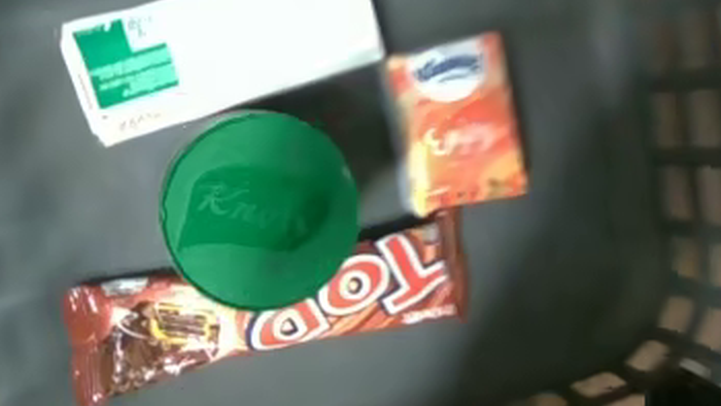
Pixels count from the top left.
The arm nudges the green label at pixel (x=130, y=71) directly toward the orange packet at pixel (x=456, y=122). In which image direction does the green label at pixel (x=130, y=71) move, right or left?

Right.

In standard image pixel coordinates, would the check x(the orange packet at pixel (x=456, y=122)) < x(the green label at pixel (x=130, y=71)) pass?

No.

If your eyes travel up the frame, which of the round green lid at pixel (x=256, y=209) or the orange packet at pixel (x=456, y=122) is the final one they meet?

The orange packet.

